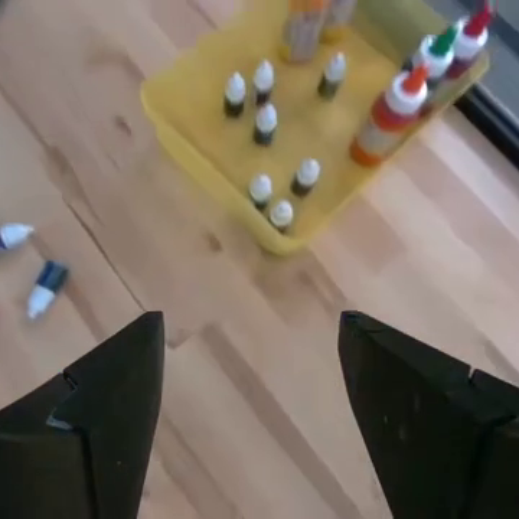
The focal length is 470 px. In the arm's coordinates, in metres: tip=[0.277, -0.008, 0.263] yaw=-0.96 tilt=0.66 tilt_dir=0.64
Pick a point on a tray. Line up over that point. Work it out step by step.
Tray: at (313, 137)
Where the gripper would land: (235, 383)
Offset right in the picture: about 0.075 m
Offset up in the picture: about 0.224 m
Picture right, in the arm's axes = (cos(yaw), sin(yaw)) = (cos(-0.96), sin(-0.96)) = (0.574, -0.819)
Picture up, in the arm's axes = (-sin(yaw), cos(yaw)) = (0.819, 0.574)
Move = offset right * picture right + offset up * picture up = 0.075 * (0.574, -0.819) + 0.224 * (0.819, 0.574) = (0.227, 0.067) m
New position = tip + move = (0.277, -0.008) + (0.227, 0.067) = (0.504, 0.059) m
Length of the move = sqrt(0.227^2 + 0.067^2) = 0.237 m
Lined up to begin with (within 0.02 m)? 0.237 >= 0.02, so no
